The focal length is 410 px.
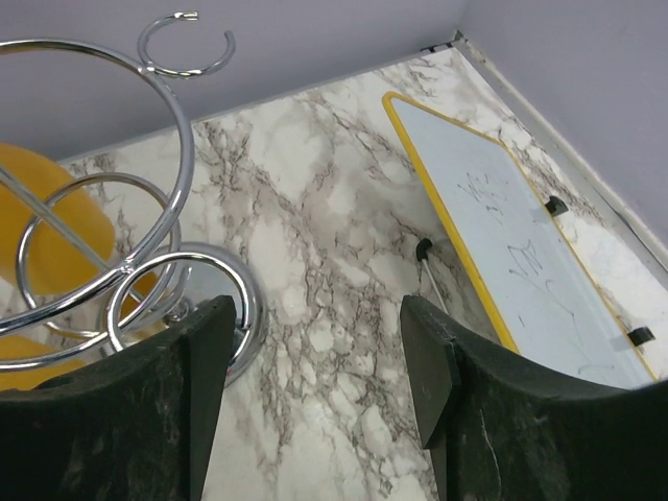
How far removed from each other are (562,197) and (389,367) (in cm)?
28.5

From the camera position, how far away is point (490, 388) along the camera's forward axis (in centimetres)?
7.1

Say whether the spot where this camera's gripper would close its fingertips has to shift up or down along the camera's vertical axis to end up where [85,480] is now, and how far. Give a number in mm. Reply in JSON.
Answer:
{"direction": "down", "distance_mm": 17}

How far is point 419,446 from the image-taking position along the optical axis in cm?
34.1

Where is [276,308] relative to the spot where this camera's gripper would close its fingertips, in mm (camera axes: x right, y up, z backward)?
(-49, -34, -237)

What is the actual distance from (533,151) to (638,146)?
0.339ft

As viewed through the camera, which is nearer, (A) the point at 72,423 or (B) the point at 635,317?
(A) the point at 72,423

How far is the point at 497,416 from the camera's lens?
0.066m

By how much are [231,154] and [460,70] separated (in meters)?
0.327

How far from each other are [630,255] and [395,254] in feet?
0.848

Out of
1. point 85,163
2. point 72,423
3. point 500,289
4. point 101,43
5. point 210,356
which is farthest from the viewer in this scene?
point 85,163

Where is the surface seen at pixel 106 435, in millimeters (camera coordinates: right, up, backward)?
(-36, -29, -64)

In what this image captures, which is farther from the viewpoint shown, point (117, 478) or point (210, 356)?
point (210, 356)

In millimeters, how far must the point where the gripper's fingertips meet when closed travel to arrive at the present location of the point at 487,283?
149

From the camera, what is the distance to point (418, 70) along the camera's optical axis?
54.2 centimetres

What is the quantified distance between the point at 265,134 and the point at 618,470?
47.6cm

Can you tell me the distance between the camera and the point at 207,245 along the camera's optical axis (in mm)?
405

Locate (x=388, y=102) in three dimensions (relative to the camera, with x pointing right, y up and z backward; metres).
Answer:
(0.042, 0.118, -0.324)

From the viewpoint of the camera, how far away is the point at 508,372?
78 millimetres

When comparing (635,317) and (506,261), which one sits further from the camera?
(635,317)

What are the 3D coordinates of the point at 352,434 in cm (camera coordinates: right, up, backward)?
(1.4, -15.2, -34.2)

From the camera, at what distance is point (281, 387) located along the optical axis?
1.164 feet

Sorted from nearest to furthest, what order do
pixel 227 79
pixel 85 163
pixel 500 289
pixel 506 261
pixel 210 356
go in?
pixel 210 356 < pixel 500 289 < pixel 506 261 < pixel 85 163 < pixel 227 79

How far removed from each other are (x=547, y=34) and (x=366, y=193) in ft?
0.960

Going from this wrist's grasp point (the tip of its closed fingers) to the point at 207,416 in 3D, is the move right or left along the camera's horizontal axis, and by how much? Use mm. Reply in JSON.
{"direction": "left", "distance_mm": 30}

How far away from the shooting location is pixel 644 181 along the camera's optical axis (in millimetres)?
442

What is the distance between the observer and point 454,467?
0.090 m
